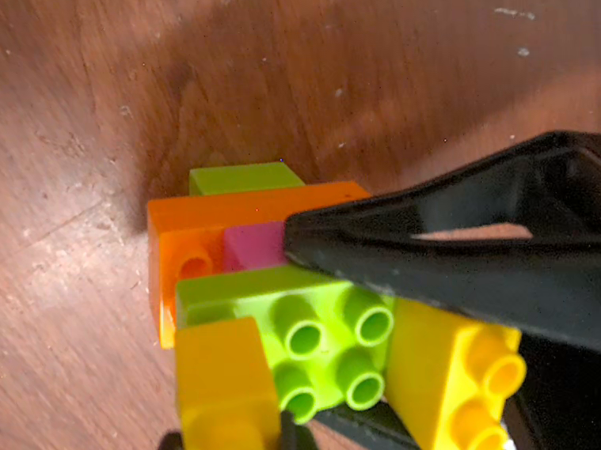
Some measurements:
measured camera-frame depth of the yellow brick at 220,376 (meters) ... 0.091
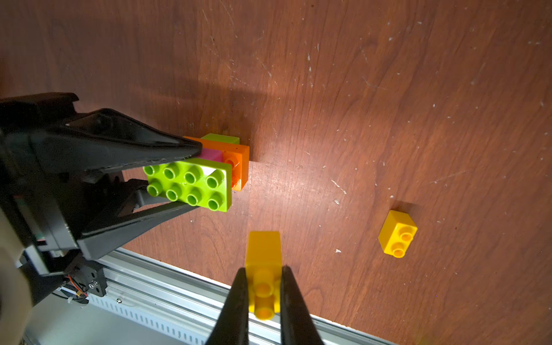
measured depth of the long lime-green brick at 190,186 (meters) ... 0.142
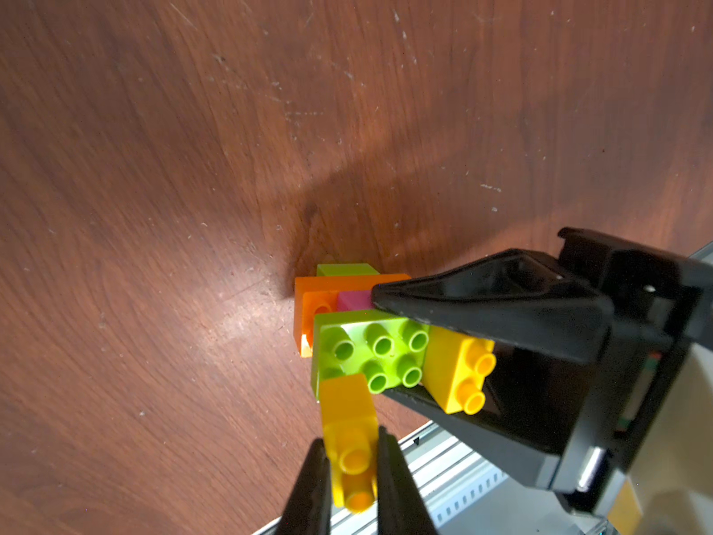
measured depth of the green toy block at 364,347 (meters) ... 0.126
